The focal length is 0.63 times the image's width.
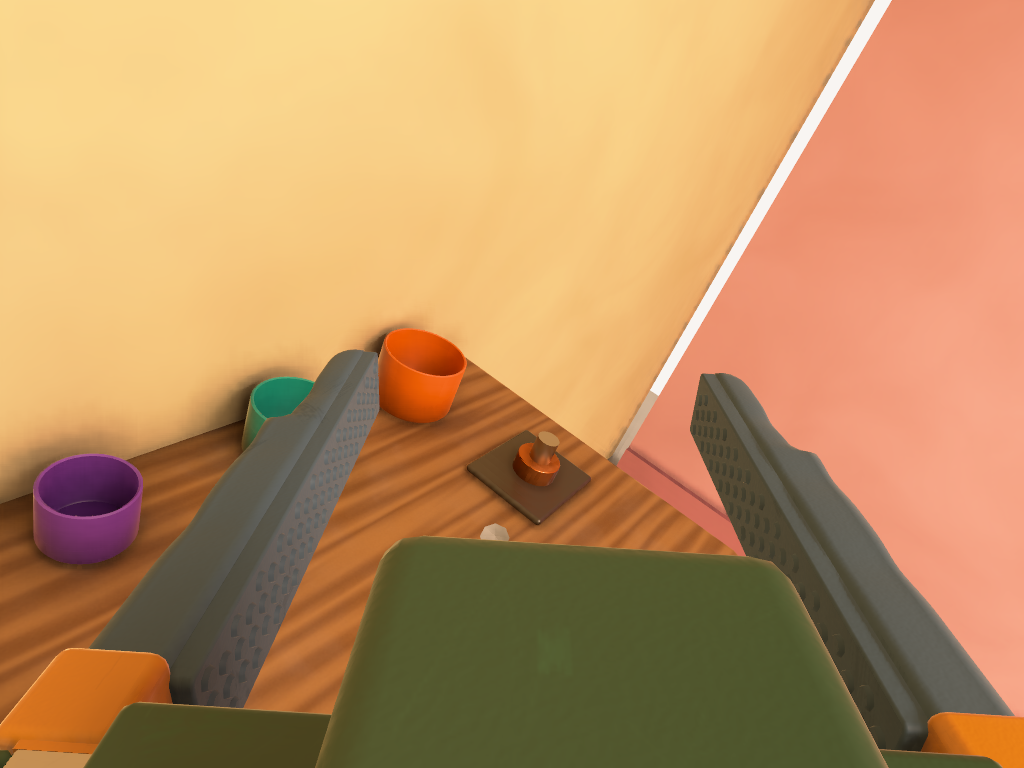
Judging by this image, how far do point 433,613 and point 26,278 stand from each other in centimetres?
41.6

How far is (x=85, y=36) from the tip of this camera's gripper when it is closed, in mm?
309

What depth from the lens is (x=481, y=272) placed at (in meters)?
0.76

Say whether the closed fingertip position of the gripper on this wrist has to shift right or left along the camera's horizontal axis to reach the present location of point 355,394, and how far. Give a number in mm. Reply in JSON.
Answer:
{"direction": "left", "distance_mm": 41}

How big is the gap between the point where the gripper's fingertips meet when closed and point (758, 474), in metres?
0.06

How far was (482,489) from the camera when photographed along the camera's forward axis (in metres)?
0.61

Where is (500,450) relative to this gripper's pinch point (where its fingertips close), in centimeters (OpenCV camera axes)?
(-1.8, 6.5, 49.0)

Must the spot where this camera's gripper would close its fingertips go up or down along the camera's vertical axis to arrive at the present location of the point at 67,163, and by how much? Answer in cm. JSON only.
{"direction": "up", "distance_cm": 11.7}

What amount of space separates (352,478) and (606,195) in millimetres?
572

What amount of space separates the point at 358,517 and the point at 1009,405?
1602 mm

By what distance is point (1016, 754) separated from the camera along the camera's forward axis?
7.0cm

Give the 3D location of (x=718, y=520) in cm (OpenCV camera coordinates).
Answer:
(61.5, 40.7, 195.0)

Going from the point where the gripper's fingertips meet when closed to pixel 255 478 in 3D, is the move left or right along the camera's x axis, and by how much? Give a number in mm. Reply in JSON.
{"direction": "left", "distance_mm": 49}

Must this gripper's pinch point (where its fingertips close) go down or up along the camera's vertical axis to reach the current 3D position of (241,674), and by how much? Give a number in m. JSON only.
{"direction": "down", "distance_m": 0.037}

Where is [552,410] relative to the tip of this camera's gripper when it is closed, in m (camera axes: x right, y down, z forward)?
(0.076, 0.052, 1.163)

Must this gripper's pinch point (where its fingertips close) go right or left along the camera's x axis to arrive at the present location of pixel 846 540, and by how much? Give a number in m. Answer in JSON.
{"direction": "right", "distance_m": 0.047}

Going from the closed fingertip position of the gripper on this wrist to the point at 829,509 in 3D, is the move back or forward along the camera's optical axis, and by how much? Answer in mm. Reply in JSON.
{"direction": "back", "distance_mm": 57}

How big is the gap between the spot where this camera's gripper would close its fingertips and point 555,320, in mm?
889

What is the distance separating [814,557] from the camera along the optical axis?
0.332 feet

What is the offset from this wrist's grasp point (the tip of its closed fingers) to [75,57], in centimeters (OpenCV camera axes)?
(-21.8, -16.0, 14.9)
